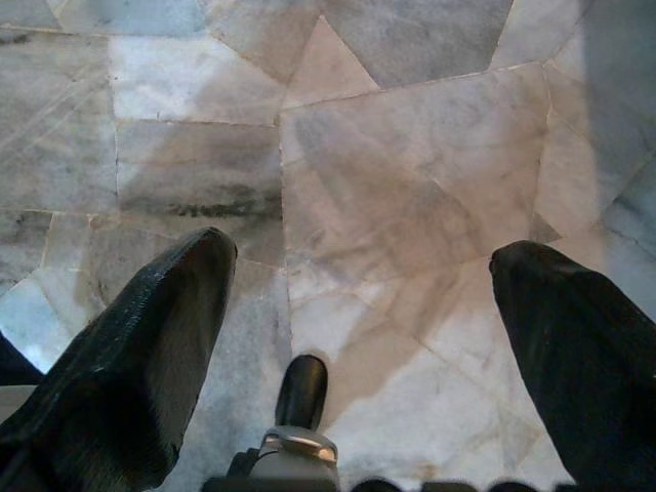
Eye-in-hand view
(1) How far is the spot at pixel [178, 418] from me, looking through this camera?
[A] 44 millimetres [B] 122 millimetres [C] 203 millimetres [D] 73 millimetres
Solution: D
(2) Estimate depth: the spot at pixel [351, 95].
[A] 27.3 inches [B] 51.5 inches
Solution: A
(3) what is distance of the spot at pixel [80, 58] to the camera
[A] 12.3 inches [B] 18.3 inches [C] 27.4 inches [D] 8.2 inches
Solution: C
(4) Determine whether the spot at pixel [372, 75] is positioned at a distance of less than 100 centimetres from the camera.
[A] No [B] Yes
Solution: B
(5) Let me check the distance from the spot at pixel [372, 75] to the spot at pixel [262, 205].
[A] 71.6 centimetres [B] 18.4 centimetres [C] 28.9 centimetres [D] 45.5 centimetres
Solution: C
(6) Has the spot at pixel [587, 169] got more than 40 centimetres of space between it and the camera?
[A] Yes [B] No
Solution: A
